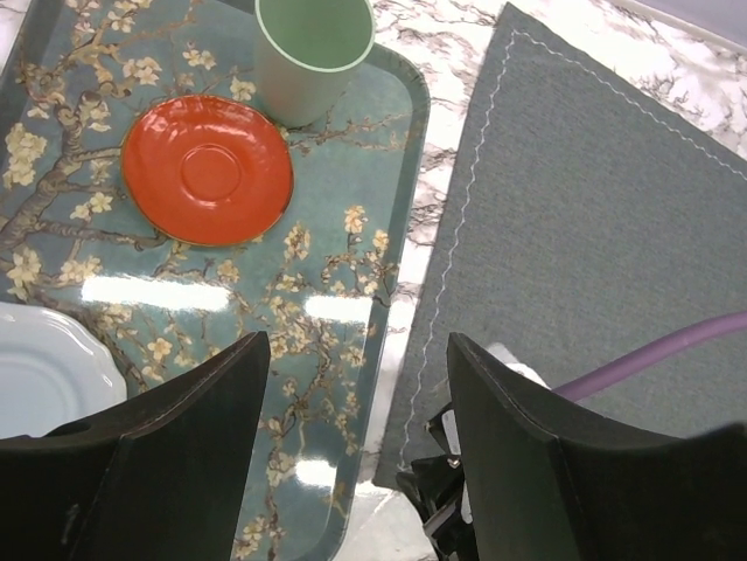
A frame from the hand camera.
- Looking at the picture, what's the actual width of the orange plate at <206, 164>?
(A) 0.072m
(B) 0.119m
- B
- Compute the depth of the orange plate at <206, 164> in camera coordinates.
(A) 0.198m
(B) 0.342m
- B
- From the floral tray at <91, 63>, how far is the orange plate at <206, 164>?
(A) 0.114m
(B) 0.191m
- A
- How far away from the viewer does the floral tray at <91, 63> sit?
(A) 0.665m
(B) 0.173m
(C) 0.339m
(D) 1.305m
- C
